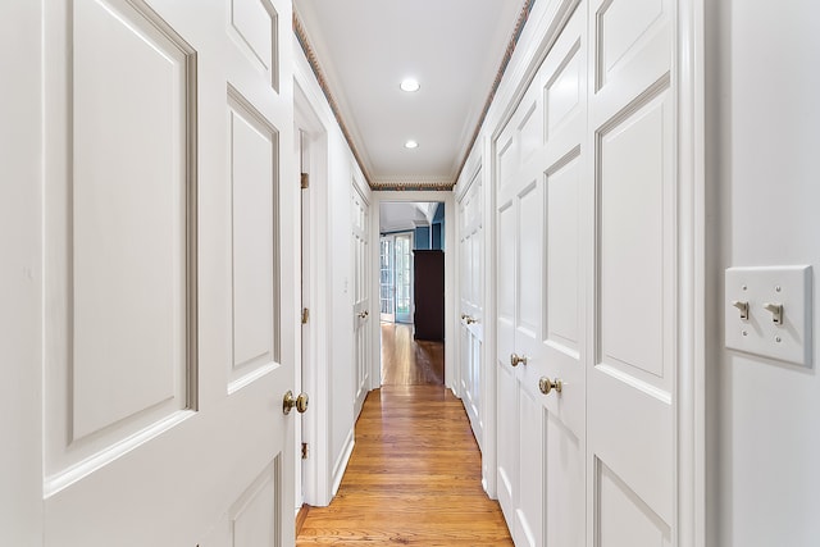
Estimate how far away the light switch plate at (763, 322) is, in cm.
48.8
